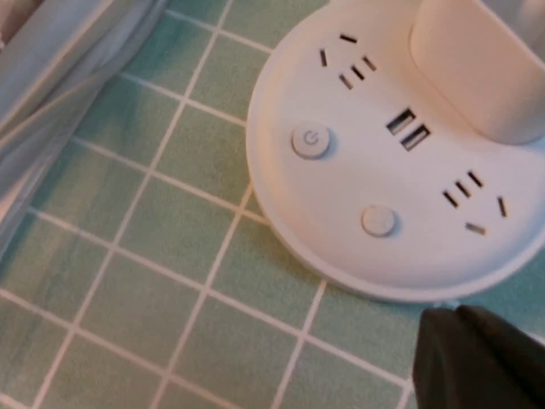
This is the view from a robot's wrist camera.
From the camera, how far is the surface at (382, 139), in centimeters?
Its depth is about 21.1 centimeters.
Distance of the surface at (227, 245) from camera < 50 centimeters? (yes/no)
yes
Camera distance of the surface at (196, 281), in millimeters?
231 millimeters, roughly.
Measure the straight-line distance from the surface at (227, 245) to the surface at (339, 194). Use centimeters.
~5.9 centimeters
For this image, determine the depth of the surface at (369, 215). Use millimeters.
About 204 millimeters.
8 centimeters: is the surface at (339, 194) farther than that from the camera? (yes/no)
yes
